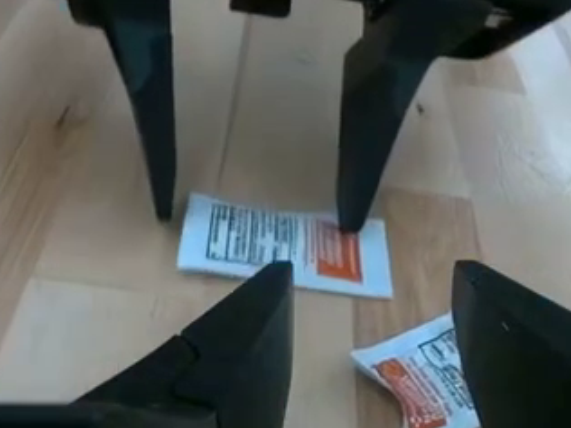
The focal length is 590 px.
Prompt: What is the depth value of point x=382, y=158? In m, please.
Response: 0.176 metres

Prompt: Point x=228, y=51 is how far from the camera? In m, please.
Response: 0.242 metres

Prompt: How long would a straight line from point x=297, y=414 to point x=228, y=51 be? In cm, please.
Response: 15.4 centimetres

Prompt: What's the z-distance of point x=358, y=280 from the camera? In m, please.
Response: 0.175 metres

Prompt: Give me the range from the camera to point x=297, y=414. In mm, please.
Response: 146 millimetres

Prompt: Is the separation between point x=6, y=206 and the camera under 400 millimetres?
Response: yes

